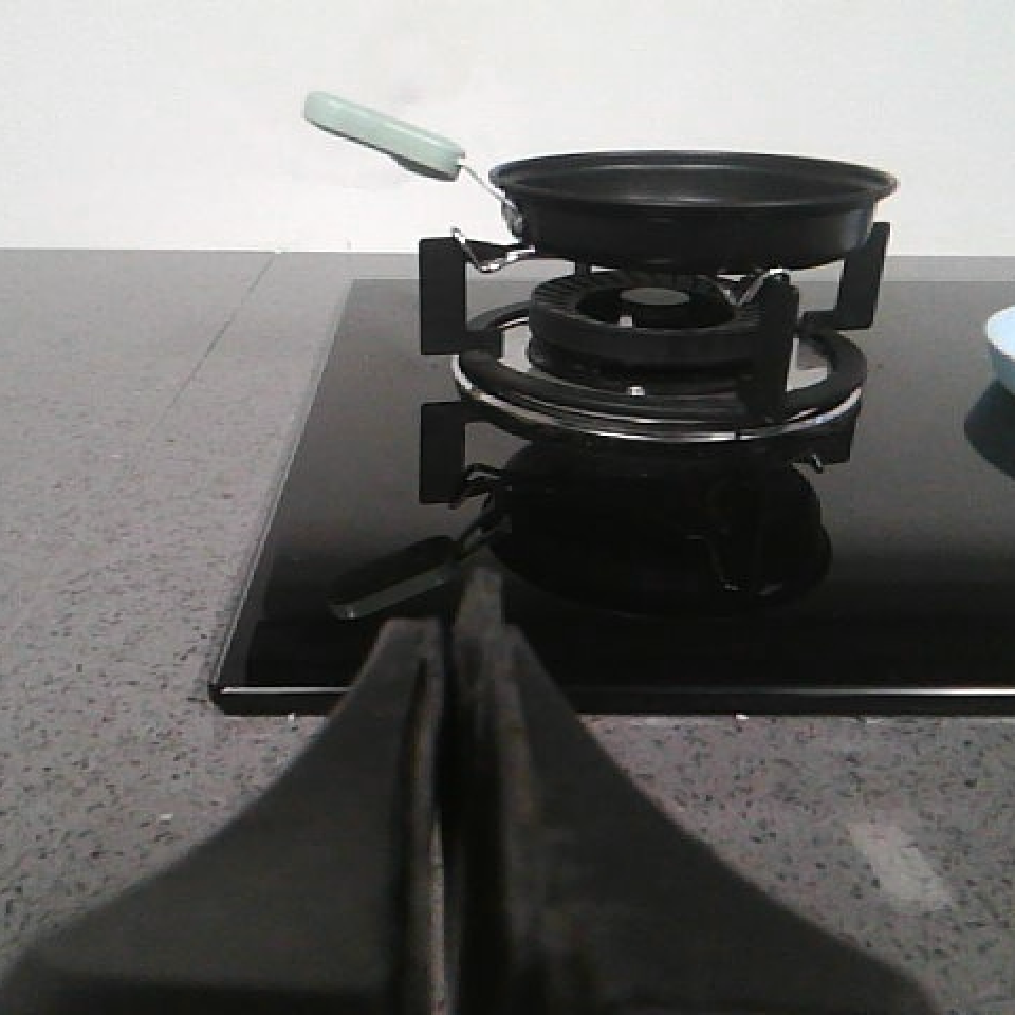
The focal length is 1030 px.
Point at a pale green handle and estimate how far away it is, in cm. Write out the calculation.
Position in the image: (421, 149)
Endpoints: (306, 104), (459, 165)
Size in the image = sqrt((459 - 306)^2 + (165 - 104)^2) = 165 px
True size: about 6.2 cm
Depth = focal length * true size / size in the image = 1030 * 6.2 / 165 = 38.7 cm
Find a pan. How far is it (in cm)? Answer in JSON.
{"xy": [694, 212], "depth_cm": 35.2}
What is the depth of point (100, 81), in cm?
67.3
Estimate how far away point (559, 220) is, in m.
0.380
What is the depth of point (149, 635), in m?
0.278
